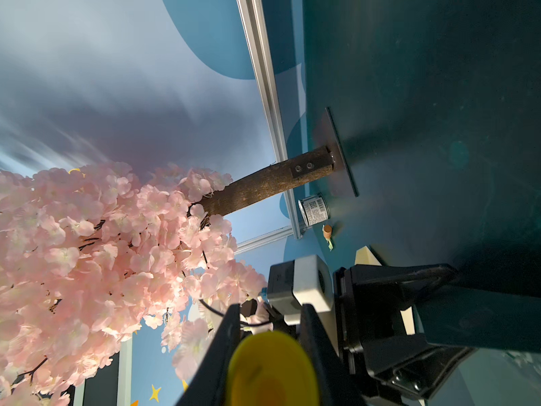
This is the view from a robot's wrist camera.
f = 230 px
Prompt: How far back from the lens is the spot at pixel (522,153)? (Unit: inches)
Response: 4.7

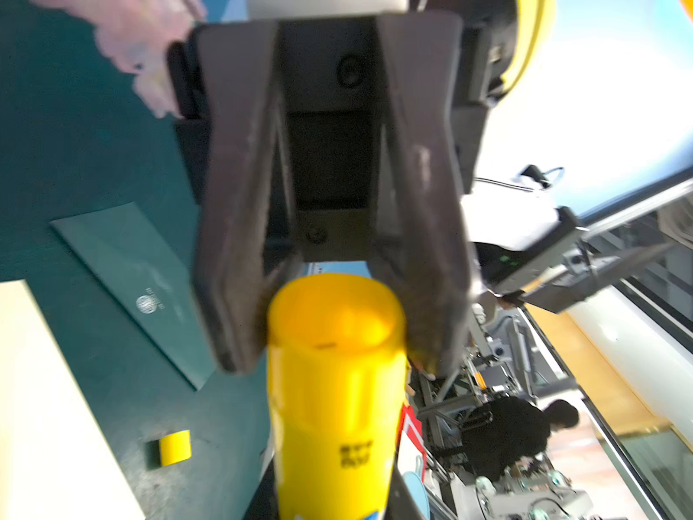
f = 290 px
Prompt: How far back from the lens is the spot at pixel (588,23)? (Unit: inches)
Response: 21.8

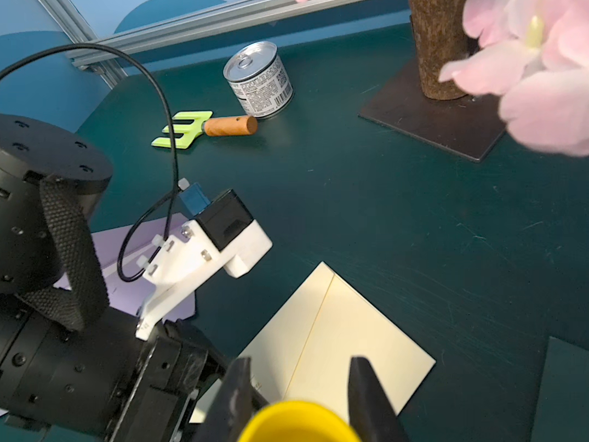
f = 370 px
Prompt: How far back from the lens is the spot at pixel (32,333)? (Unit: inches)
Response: 7.0

